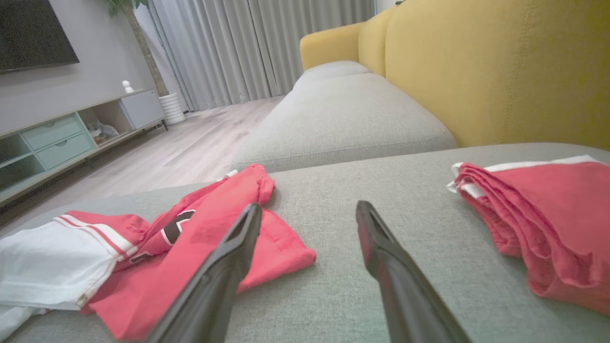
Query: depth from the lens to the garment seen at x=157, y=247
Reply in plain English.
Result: 0.230 m from the camera.
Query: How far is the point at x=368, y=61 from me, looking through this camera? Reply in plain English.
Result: Roughly 1.771 m from the viewpoint.
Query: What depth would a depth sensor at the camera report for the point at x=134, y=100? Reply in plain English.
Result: That's 2.297 m.
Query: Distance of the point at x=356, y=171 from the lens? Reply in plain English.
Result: 0.345 m from the camera.
